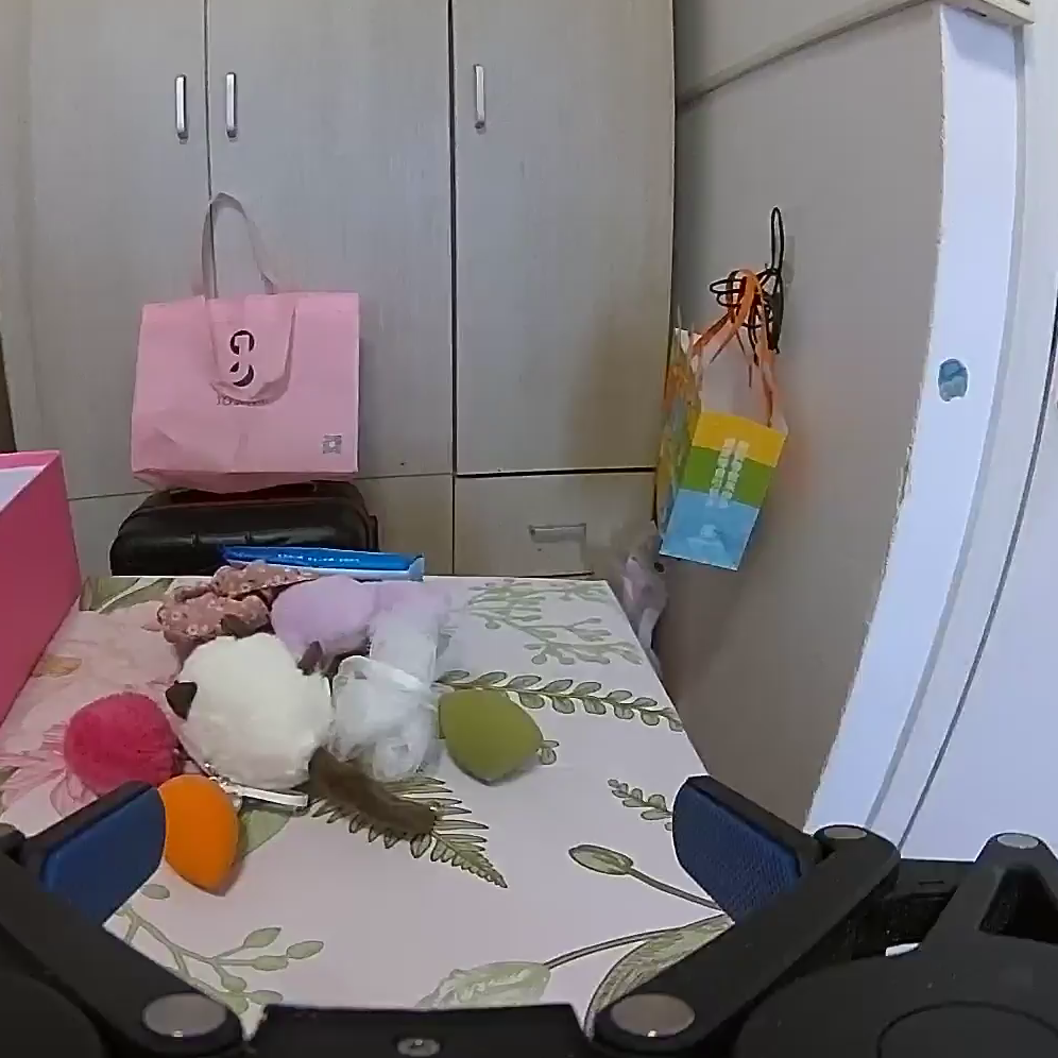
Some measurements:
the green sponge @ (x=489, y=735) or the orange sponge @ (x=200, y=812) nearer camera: orange sponge
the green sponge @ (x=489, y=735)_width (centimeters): 5.2
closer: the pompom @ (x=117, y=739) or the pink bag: pompom
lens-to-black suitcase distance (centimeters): 101.7
